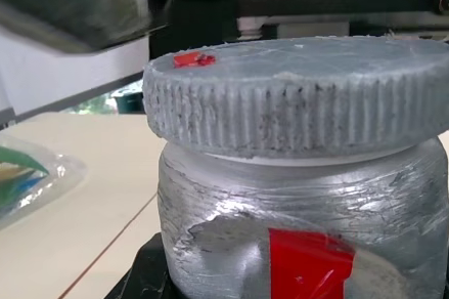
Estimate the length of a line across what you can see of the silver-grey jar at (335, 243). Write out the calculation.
Physical size ≈ 4.7 cm
Endpoints: (163, 243), (448, 243)
Size in the image = 448 − 163 = 285 px
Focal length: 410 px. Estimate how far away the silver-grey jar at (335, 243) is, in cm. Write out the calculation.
Distance from the camera = focal length × physical size ÷ size in the image = 410 × 4.7 ÷ 285 = 6.8 cm
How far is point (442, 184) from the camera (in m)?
0.063
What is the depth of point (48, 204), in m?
0.423
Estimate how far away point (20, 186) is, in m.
0.377
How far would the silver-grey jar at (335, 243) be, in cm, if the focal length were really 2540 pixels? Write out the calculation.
Distance from the camera = focal length × physical size ÷ size in the image = 2540 × 4.7 ÷ 285 = 41.9 cm
